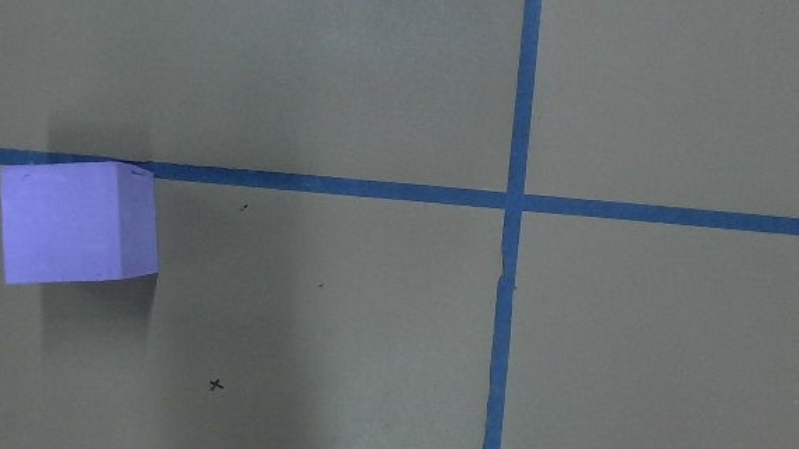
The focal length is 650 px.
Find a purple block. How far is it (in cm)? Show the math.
Pixel: (79, 220)
Edges: (3, 225), (154, 218)
Apparent span = √((154 - 3)² + (225 - 218)²) = 151 px
Actual span ≈ 7.8 cm
Distance = focal length × actual span / apparent span = 650 × 7.8 / 151 = 33.6 cm
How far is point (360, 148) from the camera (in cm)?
38.6
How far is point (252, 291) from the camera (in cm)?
38.7
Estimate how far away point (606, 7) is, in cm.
38.6
